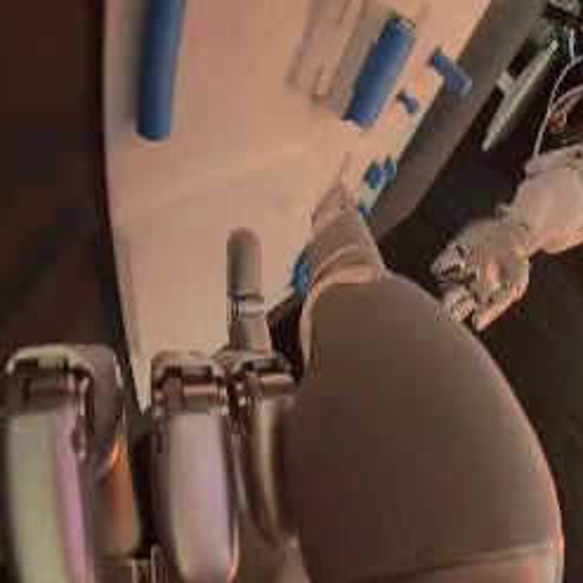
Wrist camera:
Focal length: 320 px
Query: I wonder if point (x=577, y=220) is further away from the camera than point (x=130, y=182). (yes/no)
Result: Yes.
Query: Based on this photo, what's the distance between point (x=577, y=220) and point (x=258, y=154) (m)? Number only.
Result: 0.43
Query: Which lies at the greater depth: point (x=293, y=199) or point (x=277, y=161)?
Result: point (x=293, y=199)
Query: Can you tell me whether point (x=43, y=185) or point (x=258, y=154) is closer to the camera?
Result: point (x=43, y=185)
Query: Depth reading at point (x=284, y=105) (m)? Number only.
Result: 0.18
